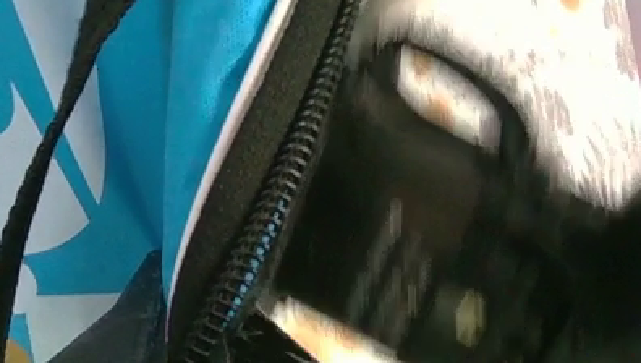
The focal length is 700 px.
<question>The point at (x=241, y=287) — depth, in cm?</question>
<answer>9 cm</answer>
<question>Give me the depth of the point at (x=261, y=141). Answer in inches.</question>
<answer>4 in</answer>
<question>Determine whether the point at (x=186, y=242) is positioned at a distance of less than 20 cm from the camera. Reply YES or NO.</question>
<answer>YES</answer>
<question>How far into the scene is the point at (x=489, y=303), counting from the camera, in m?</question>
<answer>0.15 m</answer>
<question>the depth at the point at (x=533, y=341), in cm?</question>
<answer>15 cm</answer>
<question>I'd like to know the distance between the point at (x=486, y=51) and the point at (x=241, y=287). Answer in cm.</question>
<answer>51 cm</answer>
